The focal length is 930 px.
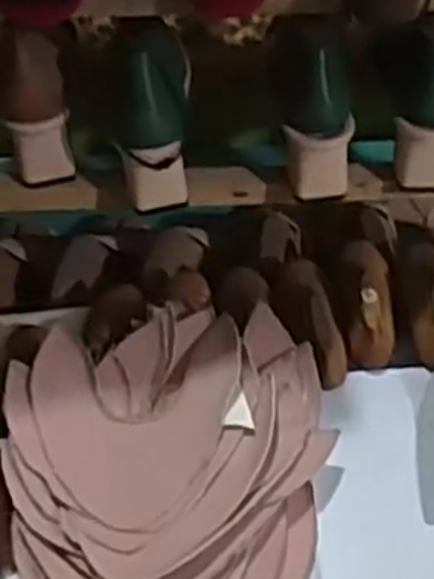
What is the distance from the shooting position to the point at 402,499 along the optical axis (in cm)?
70.9

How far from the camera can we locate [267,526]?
66.2cm

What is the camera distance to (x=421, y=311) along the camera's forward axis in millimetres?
783

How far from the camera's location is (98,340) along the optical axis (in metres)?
0.761

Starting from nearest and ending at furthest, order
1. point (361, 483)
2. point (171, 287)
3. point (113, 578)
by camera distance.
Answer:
point (113, 578) < point (361, 483) < point (171, 287)

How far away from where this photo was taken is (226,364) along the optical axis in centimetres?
71.4

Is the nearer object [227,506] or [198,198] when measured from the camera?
[227,506]

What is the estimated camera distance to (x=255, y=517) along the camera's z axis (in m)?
0.658

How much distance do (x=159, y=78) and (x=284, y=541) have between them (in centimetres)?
35.2

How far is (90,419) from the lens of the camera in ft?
2.334

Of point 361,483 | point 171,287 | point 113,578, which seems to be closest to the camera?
point 113,578

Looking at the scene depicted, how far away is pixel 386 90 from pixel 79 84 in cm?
29.3

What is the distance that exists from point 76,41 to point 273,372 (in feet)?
1.188

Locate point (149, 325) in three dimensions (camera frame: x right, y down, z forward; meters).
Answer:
(-0.053, 0.029, 0.751)

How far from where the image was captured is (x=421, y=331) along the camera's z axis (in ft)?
2.560

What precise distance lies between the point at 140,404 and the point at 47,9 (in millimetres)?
297

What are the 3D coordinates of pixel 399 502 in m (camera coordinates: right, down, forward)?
(0.141, 0.163, 0.708)

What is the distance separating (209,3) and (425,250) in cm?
33.8

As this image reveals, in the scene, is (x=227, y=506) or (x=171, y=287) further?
(x=171, y=287)

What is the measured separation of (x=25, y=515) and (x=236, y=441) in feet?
0.539

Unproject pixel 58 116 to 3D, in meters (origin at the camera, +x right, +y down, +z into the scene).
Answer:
(-0.129, -0.142, 0.770)

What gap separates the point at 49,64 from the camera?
0.755m
